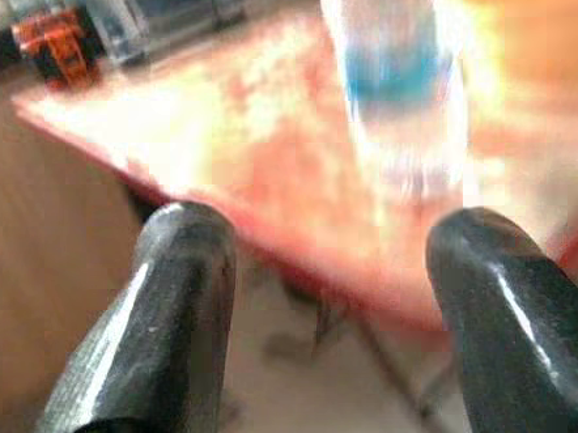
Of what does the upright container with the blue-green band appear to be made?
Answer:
Clear plastic or glass
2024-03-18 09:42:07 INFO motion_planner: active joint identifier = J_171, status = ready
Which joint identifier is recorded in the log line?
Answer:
J_171
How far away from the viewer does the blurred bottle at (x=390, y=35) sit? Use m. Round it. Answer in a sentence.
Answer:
Looking through the camera, the blurred bottle at (x=390, y=35) is about 0.22 m away.
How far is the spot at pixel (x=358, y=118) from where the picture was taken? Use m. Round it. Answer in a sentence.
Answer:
In camera coordinates, the spot at pixel (x=358, y=118) has a depth of 0.24 m.
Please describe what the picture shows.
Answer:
Two dark, glossy gripper fingers extend towards a blurred reddish tabletop, on which stands a clear bottle with a blue-green band.
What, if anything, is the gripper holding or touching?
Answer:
Nothing visible
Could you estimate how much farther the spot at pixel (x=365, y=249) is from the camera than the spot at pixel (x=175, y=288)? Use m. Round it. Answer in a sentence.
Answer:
The depth offset of the spot at pixel (x=365, y=249) relative to the spot at pixel (x=175, y=288) is 0.16 m.
